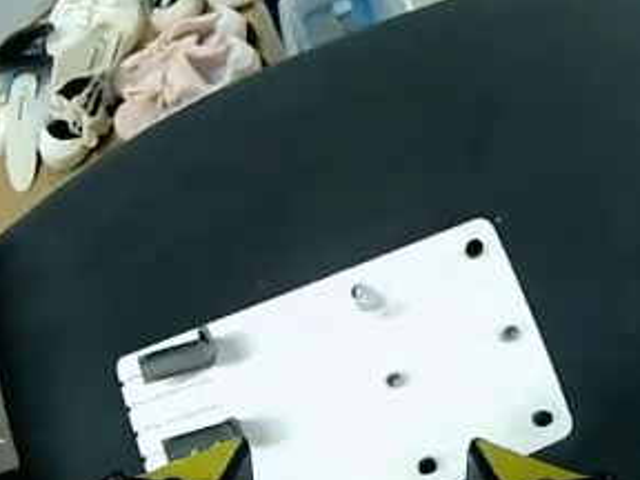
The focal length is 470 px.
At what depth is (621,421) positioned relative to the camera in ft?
0.831

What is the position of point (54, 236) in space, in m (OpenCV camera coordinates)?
(-0.252, -0.007, 0.395)

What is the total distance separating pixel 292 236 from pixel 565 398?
0.223 meters

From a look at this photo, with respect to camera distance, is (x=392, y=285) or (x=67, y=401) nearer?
(x=392, y=285)

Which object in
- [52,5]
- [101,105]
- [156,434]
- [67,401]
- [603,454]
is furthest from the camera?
[52,5]

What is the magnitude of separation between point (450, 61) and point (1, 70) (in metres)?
0.888

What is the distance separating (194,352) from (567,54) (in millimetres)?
377

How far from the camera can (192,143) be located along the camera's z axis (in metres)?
0.384

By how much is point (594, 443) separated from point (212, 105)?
399mm

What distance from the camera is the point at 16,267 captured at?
0.398m

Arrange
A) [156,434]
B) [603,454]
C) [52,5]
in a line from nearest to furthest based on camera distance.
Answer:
[603,454]
[156,434]
[52,5]

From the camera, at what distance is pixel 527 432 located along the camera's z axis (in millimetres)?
261

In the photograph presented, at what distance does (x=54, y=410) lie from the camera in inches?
13.70

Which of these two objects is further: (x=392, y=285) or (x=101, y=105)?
(x=101, y=105)

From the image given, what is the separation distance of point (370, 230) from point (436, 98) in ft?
0.391

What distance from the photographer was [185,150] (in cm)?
38.3

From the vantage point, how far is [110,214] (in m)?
0.384

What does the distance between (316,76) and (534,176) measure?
19.2 cm

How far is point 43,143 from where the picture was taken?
67.4 cm

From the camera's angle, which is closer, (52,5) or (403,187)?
(403,187)

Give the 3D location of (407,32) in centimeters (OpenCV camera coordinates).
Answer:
(7.2, -18.0, 37.2)

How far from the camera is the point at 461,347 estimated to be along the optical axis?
286mm

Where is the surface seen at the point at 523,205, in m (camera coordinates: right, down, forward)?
(0.143, -0.026, 0.310)
